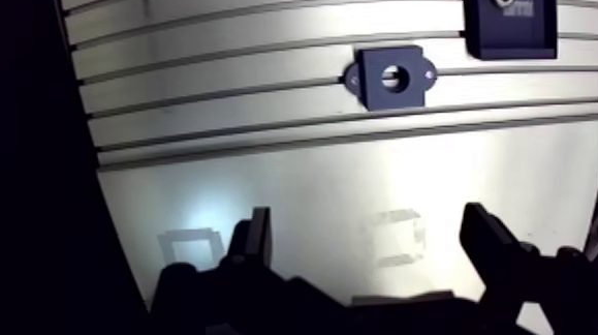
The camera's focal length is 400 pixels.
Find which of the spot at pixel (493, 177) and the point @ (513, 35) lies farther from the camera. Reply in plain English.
Between the point @ (513, 35) and the spot at pixel (493, 177), the one that lies farther from the camera is the spot at pixel (493, 177).
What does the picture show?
A dark two-fingered gripper is over a pale metal surface with grooves, on which sit a dark block with a round hole and another dark part at the top edge.
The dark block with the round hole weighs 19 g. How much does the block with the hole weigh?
The block with the hole weighs 19 g.
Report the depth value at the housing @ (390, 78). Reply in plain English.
The camera is separated from the housing @ (390, 78) by 48.2cm.
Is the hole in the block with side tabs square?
No, it's round.
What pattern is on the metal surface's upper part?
Parallel dark grooves
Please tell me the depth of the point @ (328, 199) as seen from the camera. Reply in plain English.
The camera is separated from the point @ (328, 199) by 53.6cm.
